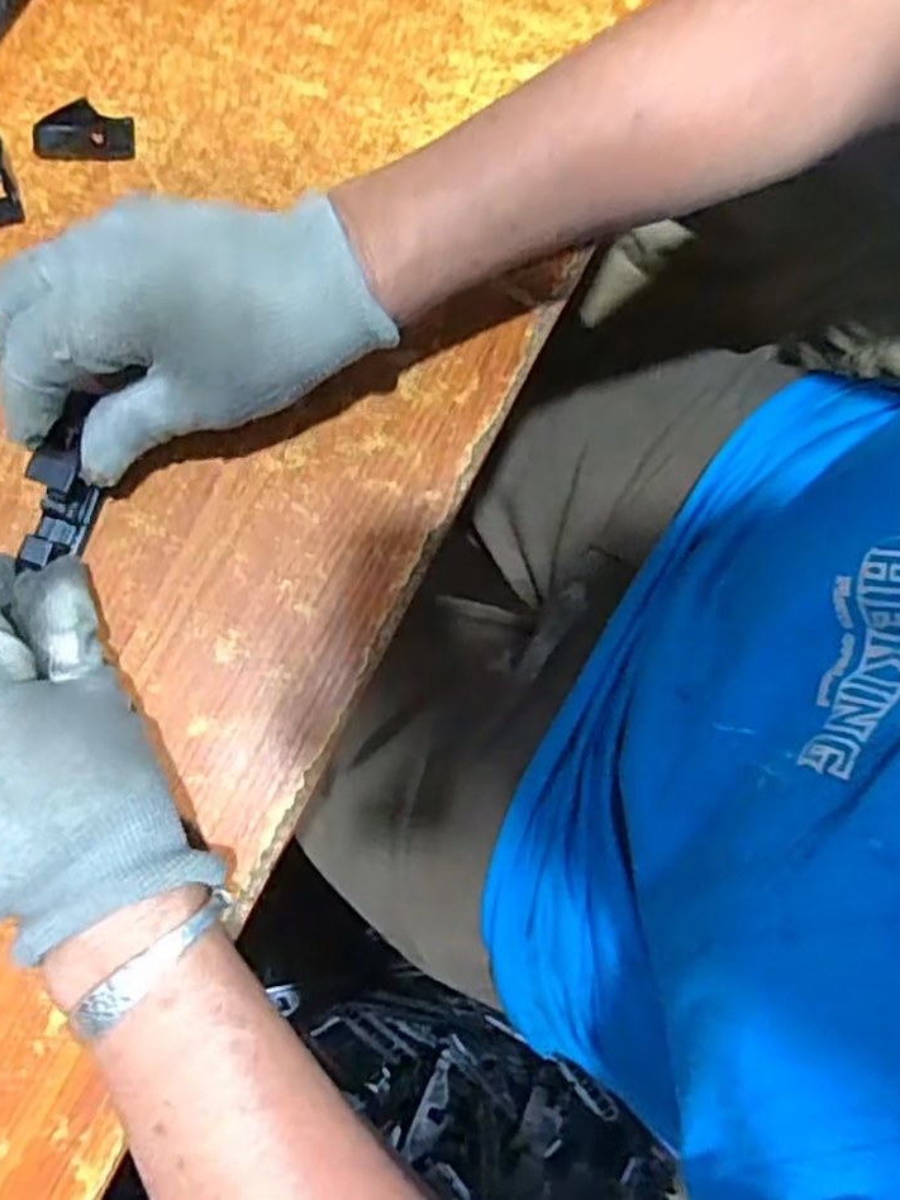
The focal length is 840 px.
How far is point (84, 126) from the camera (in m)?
0.35
